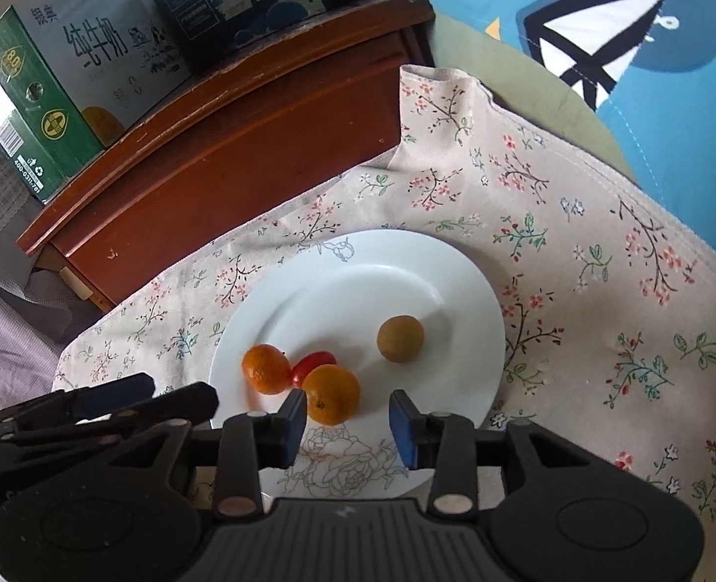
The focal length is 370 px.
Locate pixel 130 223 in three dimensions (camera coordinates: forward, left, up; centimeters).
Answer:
(33.1, 24.0, 7.4)

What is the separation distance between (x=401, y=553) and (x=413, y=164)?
1.123 feet

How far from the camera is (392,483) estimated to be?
166mm

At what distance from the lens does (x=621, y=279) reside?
6.44 inches

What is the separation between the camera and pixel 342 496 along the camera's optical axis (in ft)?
0.555

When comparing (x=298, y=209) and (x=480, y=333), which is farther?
(x=298, y=209)

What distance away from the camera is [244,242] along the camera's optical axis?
0.360 m

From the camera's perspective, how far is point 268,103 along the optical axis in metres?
0.291

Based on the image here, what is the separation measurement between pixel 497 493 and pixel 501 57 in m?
0.252

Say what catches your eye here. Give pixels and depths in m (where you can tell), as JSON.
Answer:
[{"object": "white plate", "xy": [448, 275], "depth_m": 0.240}, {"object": "brown fruit", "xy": [399, 338], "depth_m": 0.208}, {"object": "cherry tomato", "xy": [314, 364]}]

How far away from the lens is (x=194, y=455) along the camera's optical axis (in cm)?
8.0

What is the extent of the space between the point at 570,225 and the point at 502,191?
77mm

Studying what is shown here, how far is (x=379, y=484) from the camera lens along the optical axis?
168mm

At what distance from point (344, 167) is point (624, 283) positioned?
0.281 meters

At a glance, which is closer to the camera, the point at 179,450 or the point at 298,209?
the point at 179,450

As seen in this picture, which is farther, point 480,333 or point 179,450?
point 480,333

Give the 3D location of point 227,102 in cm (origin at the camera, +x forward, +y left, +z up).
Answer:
(26.9, 10.9, 16.2)

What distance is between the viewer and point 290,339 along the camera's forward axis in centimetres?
26.2
